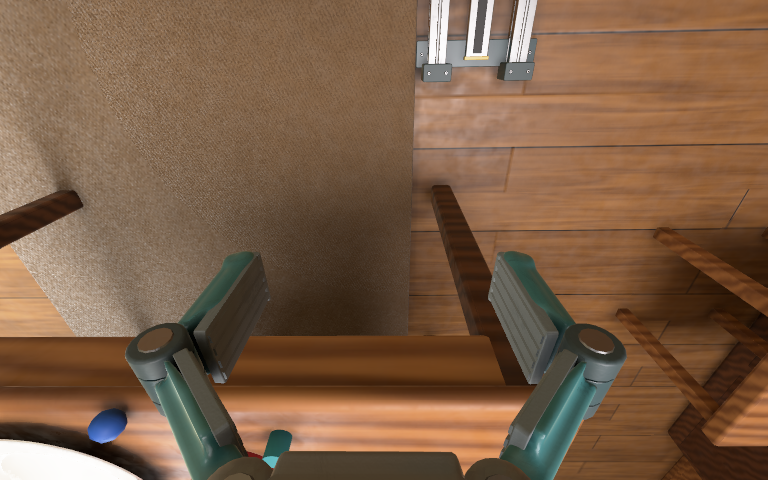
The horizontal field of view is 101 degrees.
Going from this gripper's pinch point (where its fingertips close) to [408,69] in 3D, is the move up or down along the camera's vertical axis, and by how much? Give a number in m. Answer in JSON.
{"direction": "up", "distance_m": 0.454}

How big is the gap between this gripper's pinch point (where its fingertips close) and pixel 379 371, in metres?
0.313

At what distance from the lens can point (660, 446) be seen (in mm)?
1744

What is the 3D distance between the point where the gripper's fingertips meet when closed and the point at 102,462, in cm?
46.8

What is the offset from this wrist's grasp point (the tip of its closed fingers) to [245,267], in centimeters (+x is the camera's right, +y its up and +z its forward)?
(-5.0, 0.4, -1.6)

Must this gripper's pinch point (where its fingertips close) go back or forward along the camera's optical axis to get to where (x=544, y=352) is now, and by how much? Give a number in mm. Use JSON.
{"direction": "back", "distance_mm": 41}

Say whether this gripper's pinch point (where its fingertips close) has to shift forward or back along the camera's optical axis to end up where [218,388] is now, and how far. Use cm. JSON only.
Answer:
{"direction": "forward", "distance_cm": 22.3}

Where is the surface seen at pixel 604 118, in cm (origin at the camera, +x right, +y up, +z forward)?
(61.7, 34.0, 88.3)

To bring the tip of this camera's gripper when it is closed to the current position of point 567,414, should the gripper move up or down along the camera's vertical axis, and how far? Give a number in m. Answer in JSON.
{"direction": "down", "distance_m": 0.028}

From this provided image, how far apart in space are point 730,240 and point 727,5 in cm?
74.3

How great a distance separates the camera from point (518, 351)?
0.357 feet

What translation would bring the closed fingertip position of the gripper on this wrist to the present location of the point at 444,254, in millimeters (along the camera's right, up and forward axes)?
(217, -37, 984)

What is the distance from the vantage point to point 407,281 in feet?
3.817

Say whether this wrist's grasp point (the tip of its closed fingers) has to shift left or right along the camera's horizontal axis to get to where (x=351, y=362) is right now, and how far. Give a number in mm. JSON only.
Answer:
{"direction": "left", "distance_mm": 41}

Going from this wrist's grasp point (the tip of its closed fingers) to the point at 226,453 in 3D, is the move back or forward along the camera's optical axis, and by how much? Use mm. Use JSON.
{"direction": "back", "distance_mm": 66}

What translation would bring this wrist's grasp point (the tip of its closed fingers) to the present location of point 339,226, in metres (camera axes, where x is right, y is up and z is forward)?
(-0.146, 0.060, 0.914)

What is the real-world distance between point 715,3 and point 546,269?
0.803 m

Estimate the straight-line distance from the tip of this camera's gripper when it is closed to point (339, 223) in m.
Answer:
0.923

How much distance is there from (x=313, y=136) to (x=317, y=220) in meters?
0.270

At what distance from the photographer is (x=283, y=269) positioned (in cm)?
114.2
